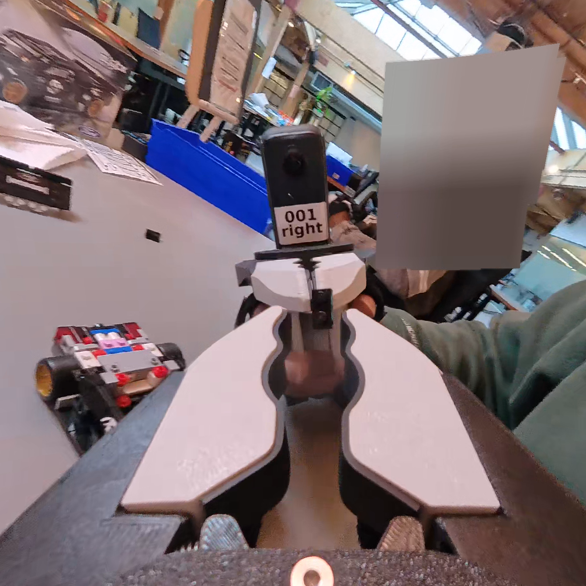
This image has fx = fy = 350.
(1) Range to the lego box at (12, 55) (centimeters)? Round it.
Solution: 49cm
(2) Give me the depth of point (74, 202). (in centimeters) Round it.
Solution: 42cm
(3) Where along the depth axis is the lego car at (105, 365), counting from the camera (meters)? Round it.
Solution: 0.20m
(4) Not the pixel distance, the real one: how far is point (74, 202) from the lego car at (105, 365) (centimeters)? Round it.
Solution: 28cm
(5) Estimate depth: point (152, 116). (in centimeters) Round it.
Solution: 406cm
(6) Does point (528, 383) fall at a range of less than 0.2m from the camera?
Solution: no
